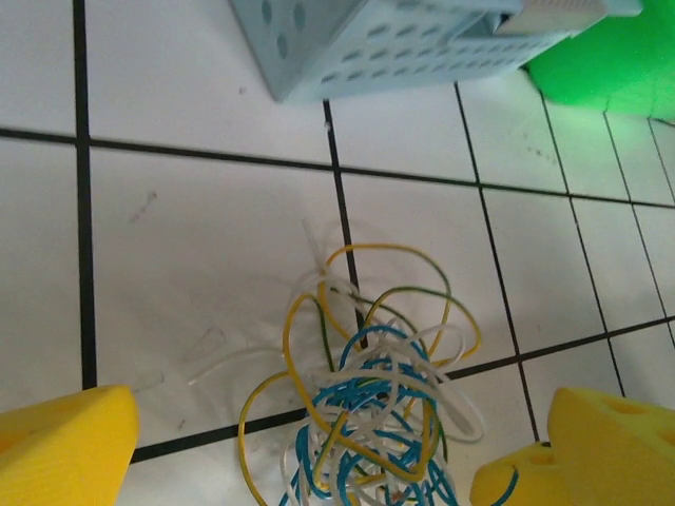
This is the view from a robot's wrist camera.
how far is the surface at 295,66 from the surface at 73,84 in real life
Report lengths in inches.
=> 3.0
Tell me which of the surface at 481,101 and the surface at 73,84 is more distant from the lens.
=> surface at 481,101
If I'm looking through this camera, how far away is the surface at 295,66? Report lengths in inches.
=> 6.3
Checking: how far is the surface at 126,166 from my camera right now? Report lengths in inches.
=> 5.6
